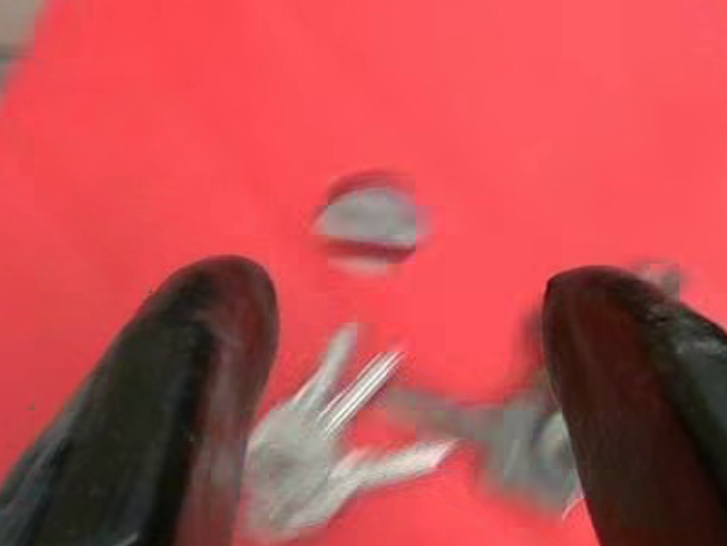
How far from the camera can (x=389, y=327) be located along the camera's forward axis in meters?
0.193

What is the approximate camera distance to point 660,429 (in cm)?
6.6

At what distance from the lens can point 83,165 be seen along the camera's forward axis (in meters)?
0.223

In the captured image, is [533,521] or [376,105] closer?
[533,521]

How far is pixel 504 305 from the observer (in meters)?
0.196

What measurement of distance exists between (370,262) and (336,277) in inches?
0.45

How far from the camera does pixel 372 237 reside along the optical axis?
0.217m

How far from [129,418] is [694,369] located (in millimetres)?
50

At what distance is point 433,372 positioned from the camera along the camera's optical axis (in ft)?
0.610

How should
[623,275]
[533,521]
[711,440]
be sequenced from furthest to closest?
1. [533,521]
2. [623,275]
3. [711,440]

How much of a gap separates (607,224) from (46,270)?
159mm

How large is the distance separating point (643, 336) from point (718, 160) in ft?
0.550

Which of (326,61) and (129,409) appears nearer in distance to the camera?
(129,409)

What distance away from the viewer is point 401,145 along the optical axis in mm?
221

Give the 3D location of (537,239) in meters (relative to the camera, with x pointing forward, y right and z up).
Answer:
(0.207, 0.049, 0.010)

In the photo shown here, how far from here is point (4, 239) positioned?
8.36 inches

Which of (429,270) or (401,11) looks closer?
(429,270)

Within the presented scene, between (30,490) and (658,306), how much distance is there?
2.42 inches

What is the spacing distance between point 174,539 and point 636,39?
23.0 cm

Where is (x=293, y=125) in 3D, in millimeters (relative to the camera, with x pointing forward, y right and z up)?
(226, -22, 45)

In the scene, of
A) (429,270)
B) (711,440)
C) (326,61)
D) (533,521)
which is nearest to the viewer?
(711,440)

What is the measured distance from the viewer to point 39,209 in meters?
0.216

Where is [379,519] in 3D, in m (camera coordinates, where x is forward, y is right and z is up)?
(0.166, 0.003, -0.055)
